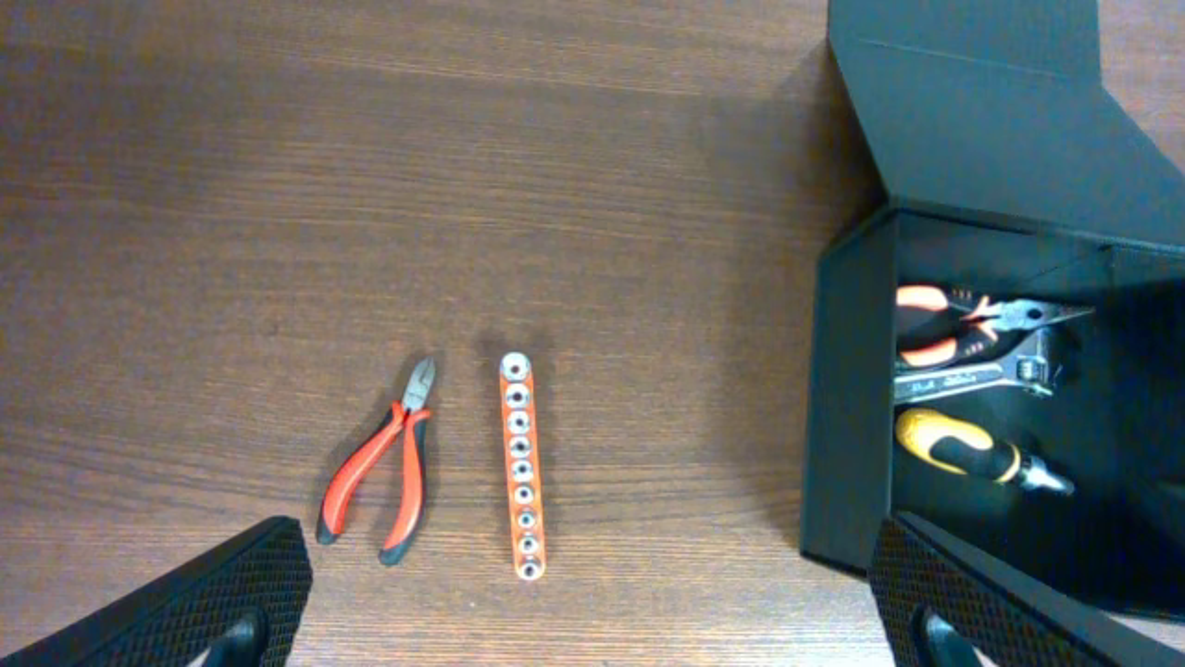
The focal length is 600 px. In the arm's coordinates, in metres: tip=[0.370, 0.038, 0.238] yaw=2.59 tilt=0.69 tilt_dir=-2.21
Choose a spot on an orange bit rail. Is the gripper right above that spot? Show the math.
Orange bit rail: at (523, 469)
Spot straight below the gripper: (560, 497)
Offset right in the picture ≈ -0.021 m
Offset up in the picture ≈ 0.015 m
Picture right, in the arm's axes = (cos(yaw), sin(yaw)) = (cos(2.59), sin(2.59)) = (-0.852, 0.524)
Picture up, in the arm's axes = (-sin(yaw), cos(yaw)) = (-0.524, -0.852)
Move = offset right × picture right + offset up × picture up = -0.021 × (-0.852, 0.524) + 0.015 × (-0.524, -0.852) = (0.010, -0.024) m
Target = tip + move = (0.370, 0.038) + (0.010, -0.024) = (0.380, 0.014) m
Length of the move = √(0.010² + (-0.024)²) = 0.026 m
Lined up (within 0.02 m)? 0.026 ≥ 0.02, so no
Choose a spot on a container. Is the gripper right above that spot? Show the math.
Container: at (843, 408)
Spot straight below the gripper: (560, 497)
Offset right in the picture ≈ 0.149 m
Offset up in the picture ≈ 0.047 m
Picture right, in the arm's axes = (cos(yaw), sin(yaw)) = (cos(2.59), sin(2.59)) = (-0.852, 0.524)
Picture up, in the arm's axes = (-sin(yaw), cos(yaw)) = (-0.524, -0.852)
Move = offset right × picture right + offset up × picture up = 0.149 × (-0.852, 0.524) + 0.047 × (-0.524, -0.852) = (-0.152, 0.038) m
Target = tip + move = (0.370, 0.038) + (-0.152, 0.038) = (0.218, 0.076) m
Length of the move = √((-0.152)² + 0.038²) = 0.157 m
Lined up (within 0.02 m)? 0.157 ≥ 0.02, so no
